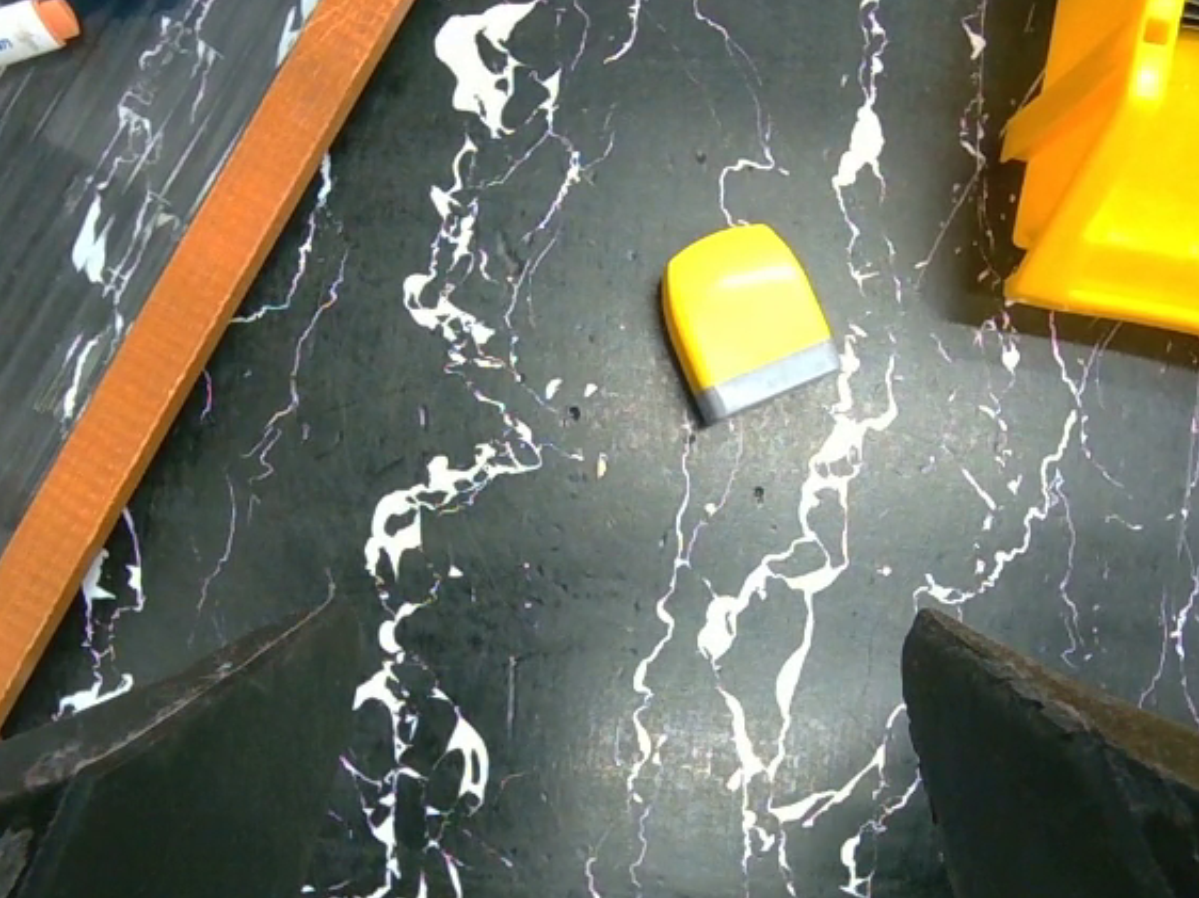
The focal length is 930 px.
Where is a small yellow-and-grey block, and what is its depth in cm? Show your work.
Pixel: (745, 314)
Edges: (709, 238), (775, 395)
Size in pixels = √((775 − 709)² + (395 − 238)²) = 170 px
True size ≈ 5.1 cm
Distance = focal length × true size ÷ size in pixels = 930 × 5.1 ÷ 170 = 27.9 cm
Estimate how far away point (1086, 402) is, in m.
0.307
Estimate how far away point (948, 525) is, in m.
0.303
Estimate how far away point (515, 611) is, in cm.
29.0
